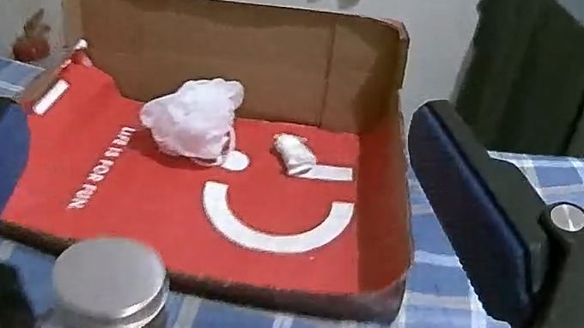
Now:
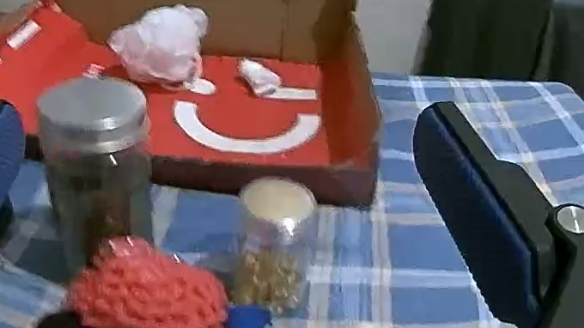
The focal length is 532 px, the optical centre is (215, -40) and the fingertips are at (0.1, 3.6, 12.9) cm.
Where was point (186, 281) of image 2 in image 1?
out of view
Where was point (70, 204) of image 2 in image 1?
out of view
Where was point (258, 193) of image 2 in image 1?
out of view
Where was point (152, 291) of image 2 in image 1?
out of view
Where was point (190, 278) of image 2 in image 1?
out of view
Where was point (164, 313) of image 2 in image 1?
out of view
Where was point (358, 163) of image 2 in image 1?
[384, 296]
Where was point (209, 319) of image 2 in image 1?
out of view
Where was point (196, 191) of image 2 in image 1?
[217, 302]
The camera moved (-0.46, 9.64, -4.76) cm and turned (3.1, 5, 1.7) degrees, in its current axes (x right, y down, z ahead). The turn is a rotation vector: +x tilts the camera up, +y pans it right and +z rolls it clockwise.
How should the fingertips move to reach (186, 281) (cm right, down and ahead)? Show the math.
In image 1: out of view, so can't triangulate
Depth by eye: about 22.7 cm
Right of the camera: about -1.4 cm
Down from the camera: about 15.8 cm
From the fingertips = (right, down, depth) - fingertips = (-1.4, 15.8, 22.7) - (0.1, 3.6, 12.9) = (-1.5, 12.2, 9.8) cm
Would closing now pinch that exact spot? no
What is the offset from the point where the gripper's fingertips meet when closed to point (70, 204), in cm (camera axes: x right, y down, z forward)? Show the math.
In image 1: out of view, so can't triangulate
Depth by eye: about 24.6 cm
Right of the camera: about -7.5 cm
Down from the camera: about 12.6 cm
From the fingertips = (right, down, depth) - fingertips = (-7.5, 12.6, 24.6) - (0.1, 3.6, 12.9) = (-7.6, 9.0, 11.7) cm
Would closing now pinch that exact spot? no
